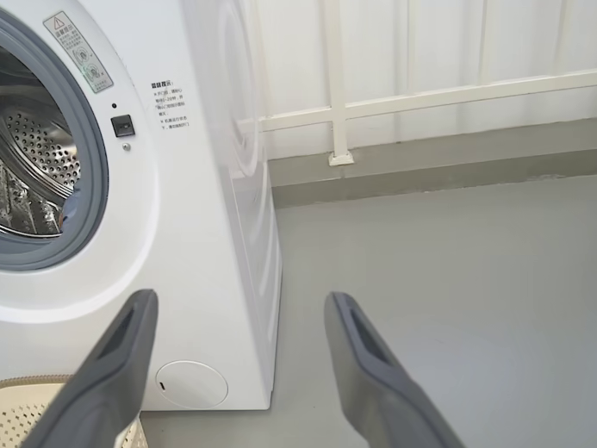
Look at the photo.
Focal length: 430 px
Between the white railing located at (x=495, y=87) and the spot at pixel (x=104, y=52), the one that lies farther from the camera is the white railing located at (x=495, y=87).
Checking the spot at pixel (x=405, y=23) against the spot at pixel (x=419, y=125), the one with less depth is the spot at pixel (x=405, y=23).
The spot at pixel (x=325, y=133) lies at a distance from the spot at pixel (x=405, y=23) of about one foot.
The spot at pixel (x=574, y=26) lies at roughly four feet from the camera.
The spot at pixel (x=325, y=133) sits four feet from the camera.
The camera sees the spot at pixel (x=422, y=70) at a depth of four feet.
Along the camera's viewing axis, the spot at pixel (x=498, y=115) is four feet out.
